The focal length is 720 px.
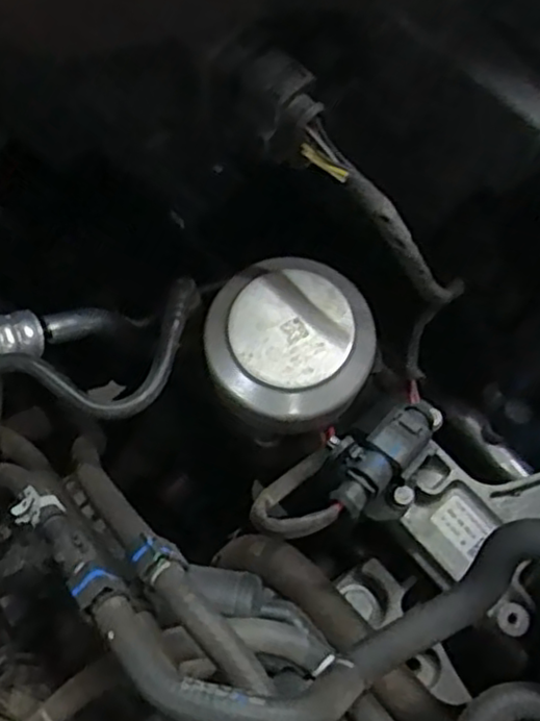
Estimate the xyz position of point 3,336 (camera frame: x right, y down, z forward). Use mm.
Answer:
(-146, -13, 385)

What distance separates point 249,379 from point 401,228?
102 millimetres

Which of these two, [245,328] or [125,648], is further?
[245,328]

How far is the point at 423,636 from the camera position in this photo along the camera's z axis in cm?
28.2

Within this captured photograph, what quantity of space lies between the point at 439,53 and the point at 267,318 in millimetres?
137

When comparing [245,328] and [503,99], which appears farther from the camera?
[245,328]

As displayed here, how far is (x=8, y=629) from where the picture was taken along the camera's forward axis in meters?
0.383

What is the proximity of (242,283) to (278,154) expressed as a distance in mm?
72

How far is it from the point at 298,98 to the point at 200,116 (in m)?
0.047

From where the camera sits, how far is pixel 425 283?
1.072 ft

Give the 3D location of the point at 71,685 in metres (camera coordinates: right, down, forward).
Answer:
(-0.097, 0.158, 0.339)

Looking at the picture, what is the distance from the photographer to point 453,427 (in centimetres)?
43.8

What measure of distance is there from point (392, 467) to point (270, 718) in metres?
0.128

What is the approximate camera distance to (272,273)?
363 mm

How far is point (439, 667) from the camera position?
39.9cm

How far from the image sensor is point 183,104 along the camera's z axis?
0.309 meters

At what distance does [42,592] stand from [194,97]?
0.285 metres

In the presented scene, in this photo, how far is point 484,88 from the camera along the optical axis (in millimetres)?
286

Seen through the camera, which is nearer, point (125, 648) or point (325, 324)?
point (125, 648)

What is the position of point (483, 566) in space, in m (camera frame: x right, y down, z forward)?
(0.083, 0.080, 0.283)

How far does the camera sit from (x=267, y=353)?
13.79 inches

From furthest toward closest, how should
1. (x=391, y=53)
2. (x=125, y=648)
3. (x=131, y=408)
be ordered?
(x=131, y=408) → (x=391, y=53) → (x=125, y=648)

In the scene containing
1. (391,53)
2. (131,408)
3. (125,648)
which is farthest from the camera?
(131,408)
